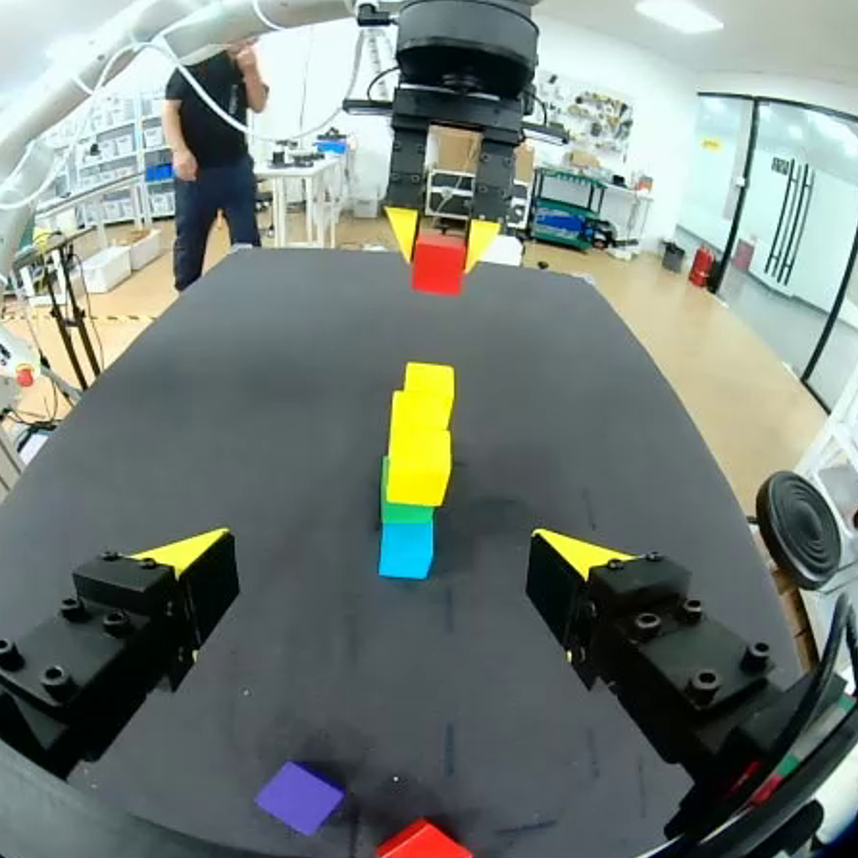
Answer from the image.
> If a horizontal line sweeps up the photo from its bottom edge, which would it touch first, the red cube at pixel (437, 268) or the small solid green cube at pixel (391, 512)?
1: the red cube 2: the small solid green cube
2: the small solid green cube
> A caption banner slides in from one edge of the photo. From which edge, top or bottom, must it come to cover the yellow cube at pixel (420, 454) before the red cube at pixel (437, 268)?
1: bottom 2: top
1: bottom
